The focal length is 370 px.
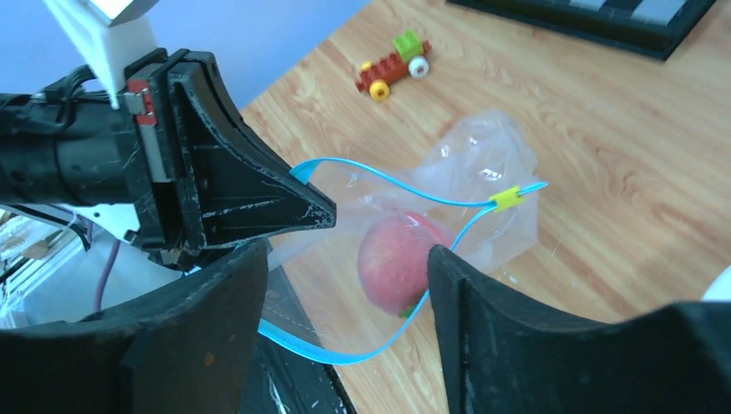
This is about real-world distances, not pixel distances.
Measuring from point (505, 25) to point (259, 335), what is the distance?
1.740ft

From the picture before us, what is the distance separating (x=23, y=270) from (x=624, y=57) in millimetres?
1071

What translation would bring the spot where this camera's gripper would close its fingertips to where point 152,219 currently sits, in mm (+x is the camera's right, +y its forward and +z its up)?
(-97, 32, 11)

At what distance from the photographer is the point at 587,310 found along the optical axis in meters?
0.338

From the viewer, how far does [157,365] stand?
0.069 metres

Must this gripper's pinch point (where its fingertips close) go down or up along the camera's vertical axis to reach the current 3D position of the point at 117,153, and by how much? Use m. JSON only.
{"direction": "up", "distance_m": 0.042}

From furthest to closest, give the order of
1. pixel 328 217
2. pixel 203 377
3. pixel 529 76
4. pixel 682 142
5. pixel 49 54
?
pixel 49 54
pixel 529 76
pixel 682 142
pixel 328 217
pixel 203 377

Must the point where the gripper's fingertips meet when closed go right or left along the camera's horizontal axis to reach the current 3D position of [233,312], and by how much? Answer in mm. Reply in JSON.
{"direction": "left", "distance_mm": 32}

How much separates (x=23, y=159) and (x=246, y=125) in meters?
0.103

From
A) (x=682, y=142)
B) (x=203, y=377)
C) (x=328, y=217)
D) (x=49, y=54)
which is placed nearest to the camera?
(x=203, y=377)

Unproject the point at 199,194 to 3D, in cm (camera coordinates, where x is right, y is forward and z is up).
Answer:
(-8.5, 19.3, 0.5)

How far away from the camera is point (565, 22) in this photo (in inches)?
17.93

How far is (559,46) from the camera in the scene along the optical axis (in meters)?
0.466

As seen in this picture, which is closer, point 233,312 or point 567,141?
point 233,312

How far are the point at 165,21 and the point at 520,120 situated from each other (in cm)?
53.1

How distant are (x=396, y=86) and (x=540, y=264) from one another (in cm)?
31.9

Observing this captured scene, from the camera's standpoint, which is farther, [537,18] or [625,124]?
[537,18]

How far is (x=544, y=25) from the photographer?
1.572 feet

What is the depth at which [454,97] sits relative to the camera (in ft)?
1.629

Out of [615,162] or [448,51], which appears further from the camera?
[448,51]

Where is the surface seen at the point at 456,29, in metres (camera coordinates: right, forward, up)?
(0.141, 0.546, 0.260)

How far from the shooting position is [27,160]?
6.68 inches

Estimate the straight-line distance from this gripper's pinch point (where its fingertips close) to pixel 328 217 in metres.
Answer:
0.084

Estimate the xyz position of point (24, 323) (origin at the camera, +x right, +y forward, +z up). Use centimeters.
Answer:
(-60.6, 65.8, -21.4)

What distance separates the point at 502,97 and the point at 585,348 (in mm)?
474

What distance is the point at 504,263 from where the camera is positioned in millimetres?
383

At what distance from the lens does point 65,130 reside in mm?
173
